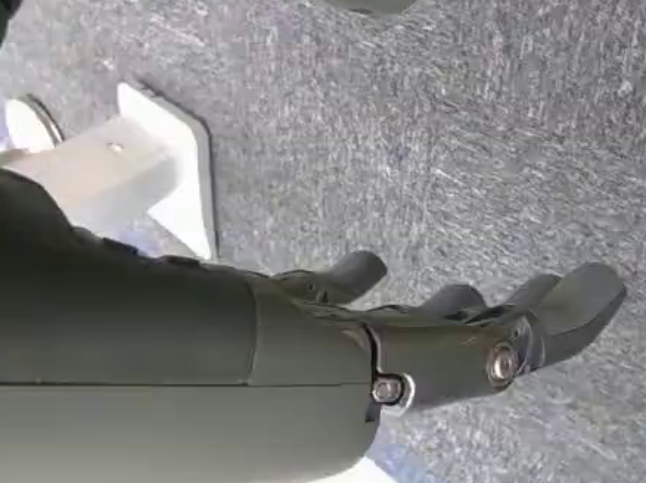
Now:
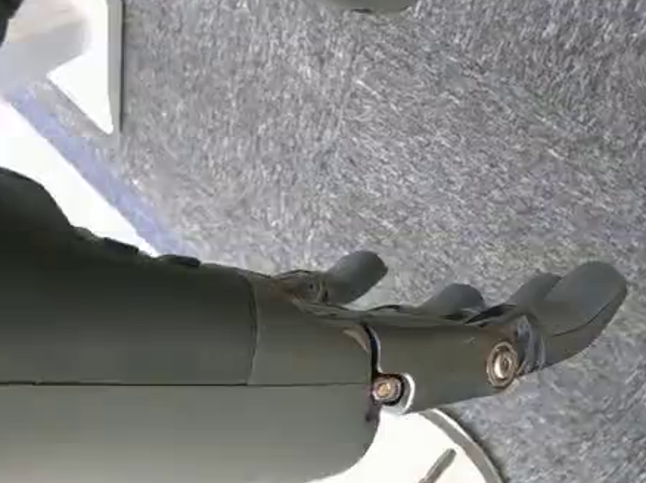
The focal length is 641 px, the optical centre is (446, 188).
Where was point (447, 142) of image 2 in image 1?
[536, 217]
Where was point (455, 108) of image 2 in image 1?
[539, 182]
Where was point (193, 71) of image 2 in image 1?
[279, 187]
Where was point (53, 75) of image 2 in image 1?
[153, 211]
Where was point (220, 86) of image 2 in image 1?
[305, 197]
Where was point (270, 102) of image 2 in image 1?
[354, 205]
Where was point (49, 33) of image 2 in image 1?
[146, 174]
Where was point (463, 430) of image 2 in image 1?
out of view
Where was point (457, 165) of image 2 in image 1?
[551, 240]
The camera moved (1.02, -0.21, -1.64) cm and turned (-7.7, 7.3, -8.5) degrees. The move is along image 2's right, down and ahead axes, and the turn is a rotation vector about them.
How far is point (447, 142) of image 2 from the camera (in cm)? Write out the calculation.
Same point in image 1: (536, 217)
Lens distortion: small
With the camera's turn undone = (536, 217) rotated by (7.7, -7.3, 8.5) degrees = (455, 138)
Parallax in x = 455 − 447 = 8 px, too small to triangulate
Estimated depth ≈ 79.9 cm
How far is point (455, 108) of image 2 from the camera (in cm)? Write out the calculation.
Same point in image 1: (539, 182)
Lens distortion: small
With the camera's turn undone = (539, 182) rotated by (7.7, -7.3, 8.5) degrees = (464, 104)
Parallax in x = 464 − 455 = 9 px, too small to triangulate
Estimated depth ≈ 77.1 cm
